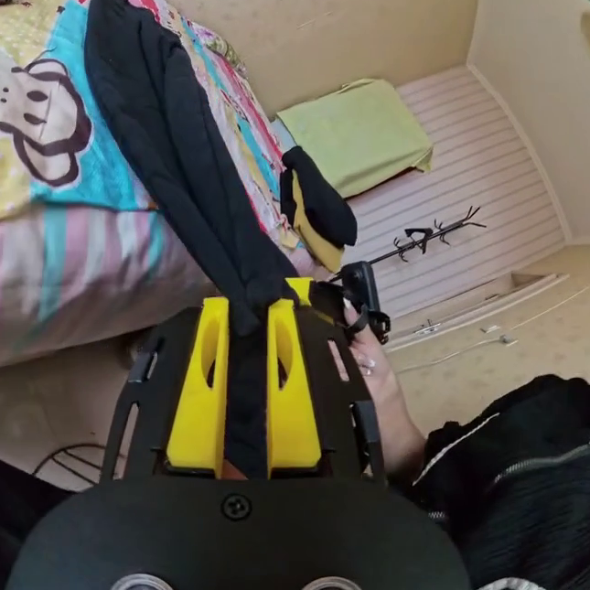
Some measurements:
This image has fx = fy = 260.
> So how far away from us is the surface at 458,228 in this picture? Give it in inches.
90.9
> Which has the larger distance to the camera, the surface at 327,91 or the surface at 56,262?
surface at 327,91
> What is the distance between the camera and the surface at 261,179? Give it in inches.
29.5
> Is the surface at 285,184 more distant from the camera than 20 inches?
Yes.
